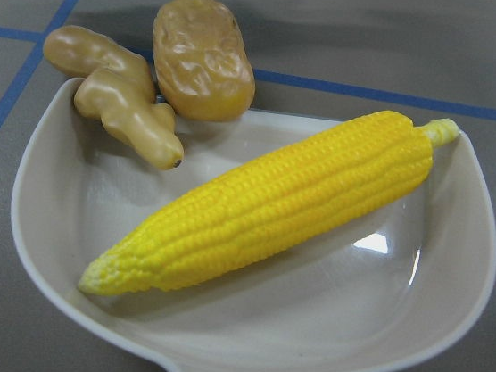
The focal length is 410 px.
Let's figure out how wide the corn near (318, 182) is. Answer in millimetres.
45 mm
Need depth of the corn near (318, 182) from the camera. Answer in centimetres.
19.4 cm
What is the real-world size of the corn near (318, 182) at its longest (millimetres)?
211 mm
